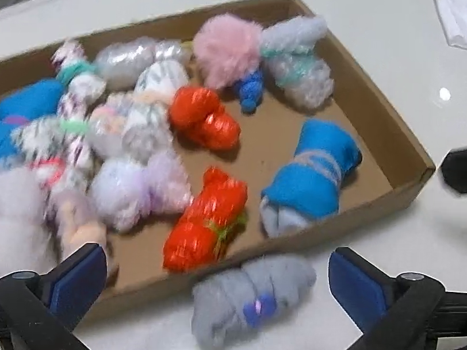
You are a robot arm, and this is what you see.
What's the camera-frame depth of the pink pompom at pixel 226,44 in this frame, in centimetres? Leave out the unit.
32.8
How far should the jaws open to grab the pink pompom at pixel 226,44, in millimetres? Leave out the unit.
53
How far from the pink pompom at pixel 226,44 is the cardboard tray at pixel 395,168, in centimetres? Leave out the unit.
16.1
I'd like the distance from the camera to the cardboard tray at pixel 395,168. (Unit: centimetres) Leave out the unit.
30.0
